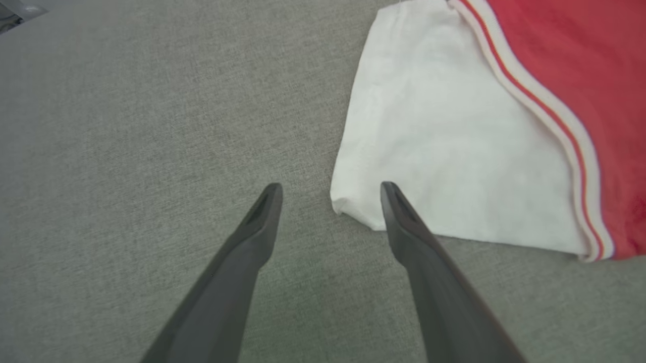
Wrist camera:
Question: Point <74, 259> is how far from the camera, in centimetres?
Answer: 12.3 cm

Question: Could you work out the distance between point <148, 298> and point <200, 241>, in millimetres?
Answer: 37 mm

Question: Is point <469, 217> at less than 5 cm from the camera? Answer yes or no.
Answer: no

